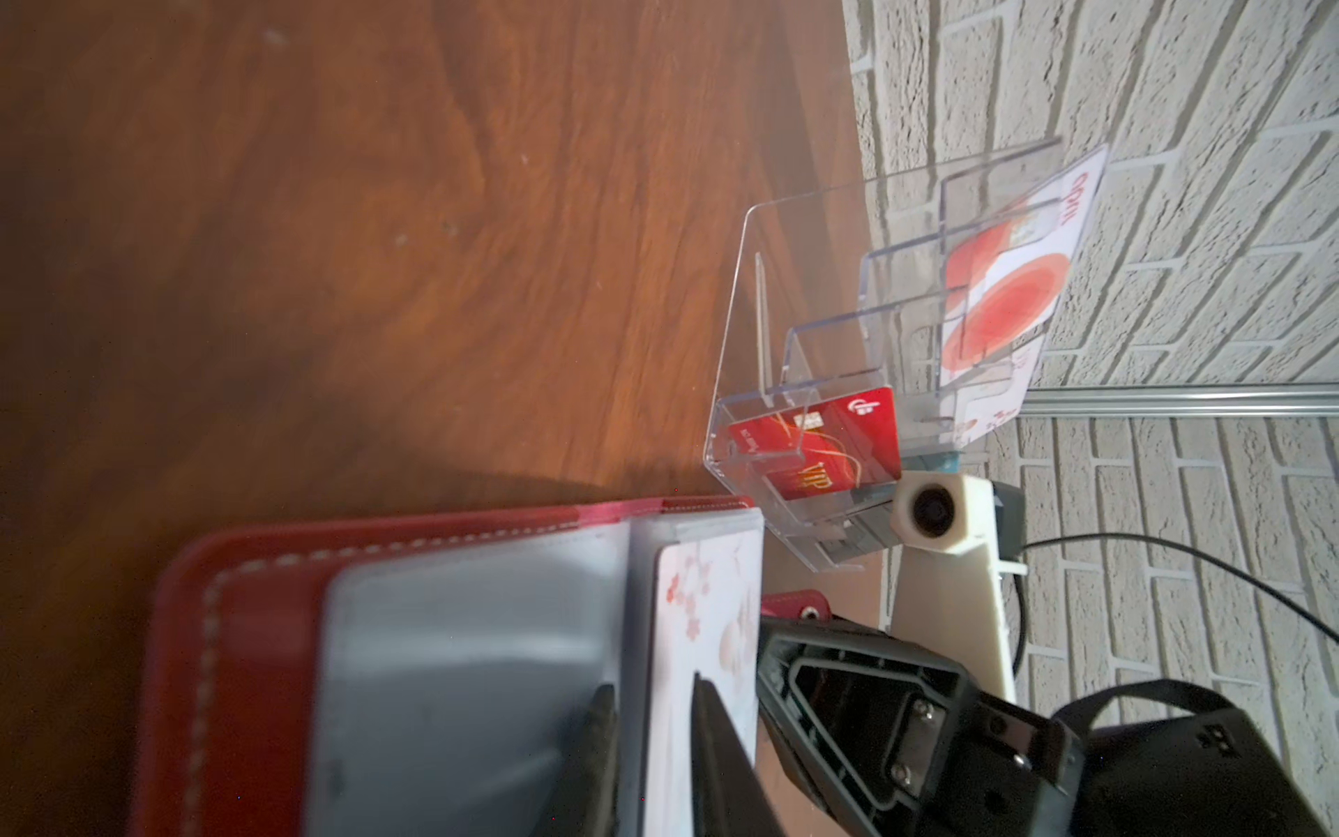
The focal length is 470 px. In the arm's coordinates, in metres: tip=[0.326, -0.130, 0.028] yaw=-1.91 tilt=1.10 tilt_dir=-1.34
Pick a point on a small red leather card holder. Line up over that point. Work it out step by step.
Small red leather card holder: at (238, 652)
Where the gripper would land: (652, 706)
Offset right in the image ≈ -0.061 m
Offset up in the image ≈ 0.028 m
Image right, in the arm's axes = (cos(yaw), sin(yaw)) = (cos(-1.91), sin(-1.91)) = (-0.333, -0.943)
Image up, in the arm's axes = (-sin(yaw), cos(yaw)) = (0.943, -0.333)
Move = offset right · image right + offset up · image up = -0.061 · (-0.333, -0.943) + 0.028 · (0.943, -0.333) = (0.047, 0.048) m
Target = tip + move = (0.326, -0.130) + (0.047, 0.048) = (0.373, -0.082) m
Length of the move = √(0.047² + 0.048²) = 0.067 m
Already lined up (within 0.02 m)? 0.067 ≥ 0.02, so no
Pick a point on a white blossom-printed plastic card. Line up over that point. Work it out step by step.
White blossom-printed plastic card: at (706, 616)
Where the gripper would land: (652, 706)
Offset right in the image ≈ 0.026 m
Offset up in the image ≈ 0.010 m
Image right, in the arm's axes = (cos(yaw), sin(yaw)) = (cos(-1.91), sin(-1.91)) = (-0.333, -0.943)
Image up, in the arm's axes = (-sin(yaw), cos(yaw)) = (0.943, -0.333)
Move = offset right · image right + offset up · image up = 0.026 · (-0.333, -0.943) + 0.010 · (0.943, -0.333) = (0.001, -0.028) m
Target = tip + move = (0.326, -0.130) + (0.001, -0.028) = (0.327, -0.158) m
Length of the move = √(0.001² + (-0.028)²) = 0.028 m
Already lined up (within 0.02 m)? 0.028 ≥ 0.02, so no
